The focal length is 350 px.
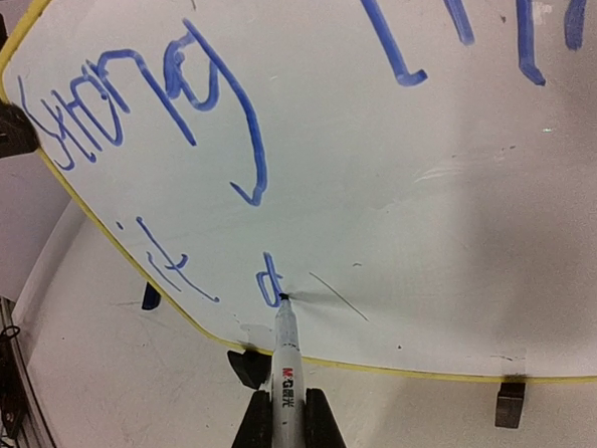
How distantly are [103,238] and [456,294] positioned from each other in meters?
0.432

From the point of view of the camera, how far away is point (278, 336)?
115mm

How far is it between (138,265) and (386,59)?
0.551 ft

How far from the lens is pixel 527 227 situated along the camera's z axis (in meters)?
0.079

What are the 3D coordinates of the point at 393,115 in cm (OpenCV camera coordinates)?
(2.1, -2.4, 7.2)

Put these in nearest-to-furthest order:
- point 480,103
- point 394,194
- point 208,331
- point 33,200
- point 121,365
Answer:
point 480,103 < point 394,194 < point 208,331 < point 121,365 < point 33,200

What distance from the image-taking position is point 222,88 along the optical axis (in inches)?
3.10

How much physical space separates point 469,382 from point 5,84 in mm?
268

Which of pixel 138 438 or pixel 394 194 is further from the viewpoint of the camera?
pixel 138 438

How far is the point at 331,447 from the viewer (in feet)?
0.219

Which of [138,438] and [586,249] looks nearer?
[586,249]

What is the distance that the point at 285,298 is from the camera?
146 millimetres

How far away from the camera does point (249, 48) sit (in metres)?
0.069

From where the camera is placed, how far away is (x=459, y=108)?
0.212 feet

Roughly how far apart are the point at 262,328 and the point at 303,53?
0.149 meters

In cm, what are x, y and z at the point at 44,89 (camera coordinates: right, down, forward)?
(-9.4, -5.0, 9.8)

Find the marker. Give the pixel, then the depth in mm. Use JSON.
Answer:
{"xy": [282, 332], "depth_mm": 115}

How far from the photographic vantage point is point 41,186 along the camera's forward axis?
50.3cm
